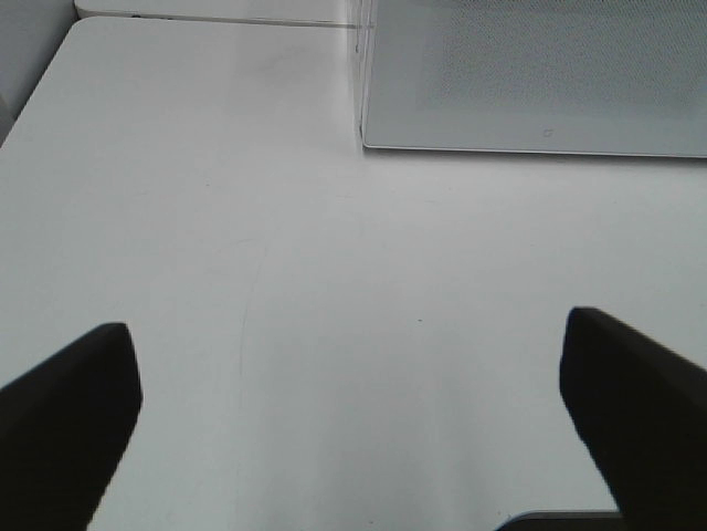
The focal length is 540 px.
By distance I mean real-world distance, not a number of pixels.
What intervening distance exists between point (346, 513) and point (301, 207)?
10.17 inches

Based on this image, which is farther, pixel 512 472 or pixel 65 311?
pixel 65 311

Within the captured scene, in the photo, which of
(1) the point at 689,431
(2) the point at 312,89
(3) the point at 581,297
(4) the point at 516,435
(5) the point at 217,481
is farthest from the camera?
(2) the point at 312,89

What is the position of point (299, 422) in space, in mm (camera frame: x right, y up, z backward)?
(-35, -122, -370)

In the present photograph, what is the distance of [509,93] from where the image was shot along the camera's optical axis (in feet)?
1.604

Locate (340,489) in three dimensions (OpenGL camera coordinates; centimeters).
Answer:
(-0.7, -15.5, -34.4)

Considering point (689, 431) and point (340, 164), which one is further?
point (340, 164)

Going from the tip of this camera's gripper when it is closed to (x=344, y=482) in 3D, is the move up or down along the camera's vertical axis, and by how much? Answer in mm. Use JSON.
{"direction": "down", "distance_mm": 121}

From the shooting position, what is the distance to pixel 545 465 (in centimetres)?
36.1

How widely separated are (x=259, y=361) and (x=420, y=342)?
4.77 inches

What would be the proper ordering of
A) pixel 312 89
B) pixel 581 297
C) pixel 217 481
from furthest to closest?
pixel 312 89 > pixel 581 297 > pixel 217 481

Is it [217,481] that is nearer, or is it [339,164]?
[217,481]

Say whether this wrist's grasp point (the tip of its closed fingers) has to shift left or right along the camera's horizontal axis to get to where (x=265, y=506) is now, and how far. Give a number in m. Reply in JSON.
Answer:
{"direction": "left", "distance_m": 0.052}

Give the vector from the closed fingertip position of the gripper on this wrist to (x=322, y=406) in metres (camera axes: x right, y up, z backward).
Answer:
(-0.020, -0.082, -0.257)

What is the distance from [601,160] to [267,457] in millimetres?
433

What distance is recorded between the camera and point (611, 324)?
0.109 metres

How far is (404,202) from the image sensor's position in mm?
508

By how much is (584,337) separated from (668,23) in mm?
432

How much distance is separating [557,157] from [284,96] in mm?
297

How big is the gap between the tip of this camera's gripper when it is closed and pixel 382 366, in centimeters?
28.6

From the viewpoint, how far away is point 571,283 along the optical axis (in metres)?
0.458

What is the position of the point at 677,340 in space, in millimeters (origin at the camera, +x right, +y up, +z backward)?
(254, -77, -429)

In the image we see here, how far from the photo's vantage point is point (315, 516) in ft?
1.095

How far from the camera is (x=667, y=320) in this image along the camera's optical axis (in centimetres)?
43.9

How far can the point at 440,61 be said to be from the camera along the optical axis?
1.521 feet

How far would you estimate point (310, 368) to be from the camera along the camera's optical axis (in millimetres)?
395

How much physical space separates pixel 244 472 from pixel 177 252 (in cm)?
19.1
